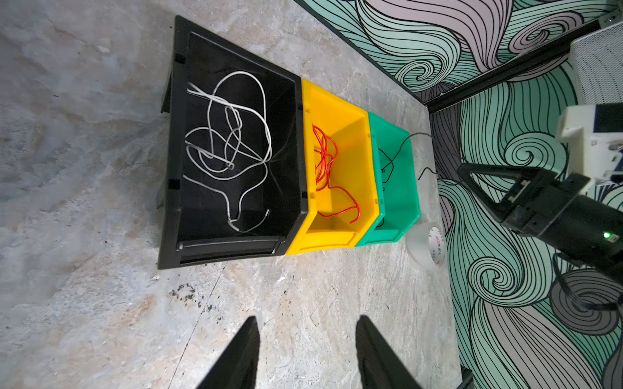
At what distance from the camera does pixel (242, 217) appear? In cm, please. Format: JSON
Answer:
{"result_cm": 25.1}
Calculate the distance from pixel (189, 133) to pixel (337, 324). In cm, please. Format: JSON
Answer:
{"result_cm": 30.5}
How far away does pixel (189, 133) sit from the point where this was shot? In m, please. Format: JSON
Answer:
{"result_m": 0.227}
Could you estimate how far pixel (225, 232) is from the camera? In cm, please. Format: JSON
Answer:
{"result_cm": 23.7}
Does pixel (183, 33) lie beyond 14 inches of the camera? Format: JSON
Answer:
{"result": false}
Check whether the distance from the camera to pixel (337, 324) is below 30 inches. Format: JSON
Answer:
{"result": true}
